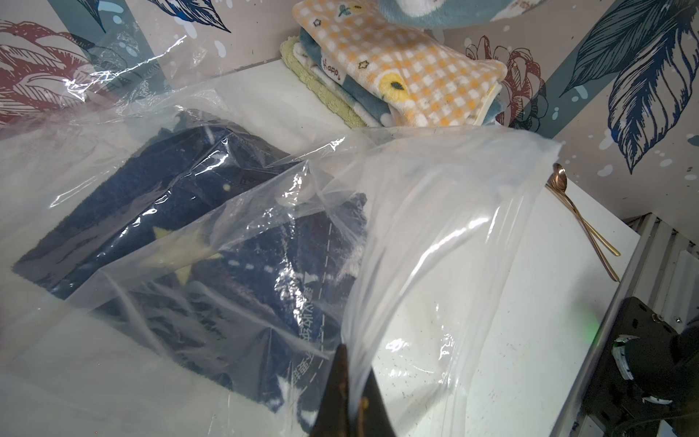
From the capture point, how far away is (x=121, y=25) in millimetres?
368

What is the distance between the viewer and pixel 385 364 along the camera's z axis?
269 millimetres

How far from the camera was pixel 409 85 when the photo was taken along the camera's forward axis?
35.5cm

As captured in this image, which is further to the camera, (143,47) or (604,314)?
(143,47)

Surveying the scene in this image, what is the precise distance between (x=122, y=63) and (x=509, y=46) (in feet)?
2.39

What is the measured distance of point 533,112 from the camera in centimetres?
55.1

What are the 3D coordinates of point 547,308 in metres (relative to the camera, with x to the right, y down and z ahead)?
(0.283, 0.127, 0.347)

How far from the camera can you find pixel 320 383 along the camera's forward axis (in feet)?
0.76

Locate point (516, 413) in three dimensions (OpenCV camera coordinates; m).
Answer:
(0.193, 0.213, 0.280)

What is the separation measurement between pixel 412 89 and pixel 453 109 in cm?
6.5

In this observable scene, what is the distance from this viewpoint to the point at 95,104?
1.250 ft

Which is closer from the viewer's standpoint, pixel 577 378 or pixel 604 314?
pixel 577 378

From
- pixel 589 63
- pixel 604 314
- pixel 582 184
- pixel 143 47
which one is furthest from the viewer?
pixel 582 184

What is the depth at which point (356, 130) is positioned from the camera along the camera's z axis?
1.404ft

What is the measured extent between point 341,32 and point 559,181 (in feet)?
1.54

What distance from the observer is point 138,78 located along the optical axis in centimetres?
40.8

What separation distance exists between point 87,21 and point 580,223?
2.742ft
